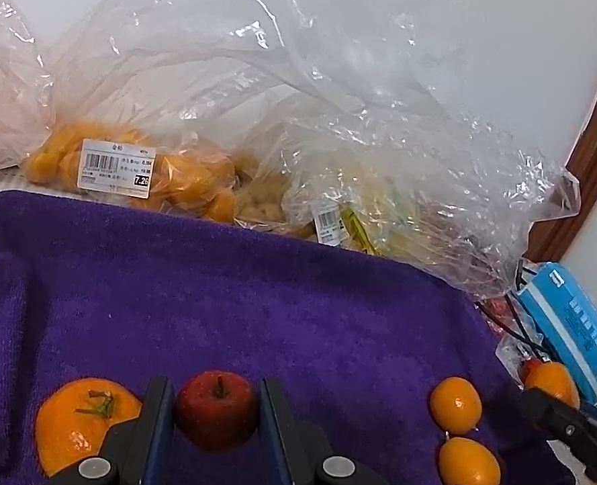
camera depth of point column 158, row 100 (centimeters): 23.6
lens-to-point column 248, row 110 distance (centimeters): 27.7
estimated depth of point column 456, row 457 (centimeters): 19.0
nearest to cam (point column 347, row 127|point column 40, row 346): point column 40, row 346
